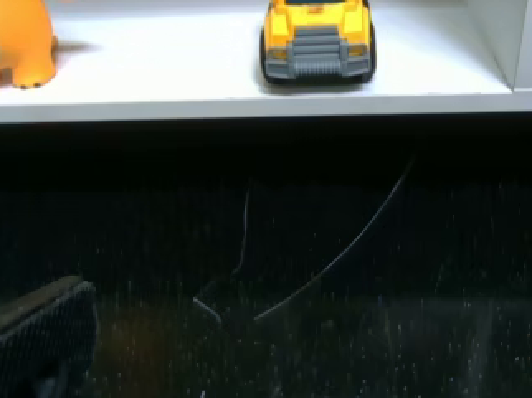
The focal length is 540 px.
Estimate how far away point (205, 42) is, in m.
0.37
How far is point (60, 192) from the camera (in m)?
0.39
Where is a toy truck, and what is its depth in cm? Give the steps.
Pixel: (319, 32)
Endpoints: (270, 7), (369, 5)
Size in the image = √((369 − 270)² + (7 − 5)²) = 99 px
True size ≈ 5.3 cm
Distance from the camera = focal length × true size ÷ size in the image = 540 × 5.3 ÷ 99 = 28.9 cm
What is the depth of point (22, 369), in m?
0.08
